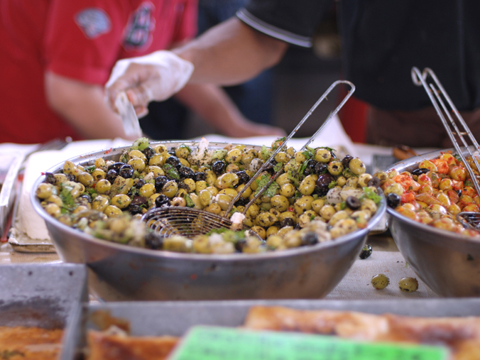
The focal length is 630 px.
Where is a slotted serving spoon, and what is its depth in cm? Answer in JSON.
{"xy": [212, 221], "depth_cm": 90.8}
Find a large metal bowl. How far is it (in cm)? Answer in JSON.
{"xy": [202, 269], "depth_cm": 71.2}
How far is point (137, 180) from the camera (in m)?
0.95
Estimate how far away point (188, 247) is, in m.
0.73
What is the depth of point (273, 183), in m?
0.95
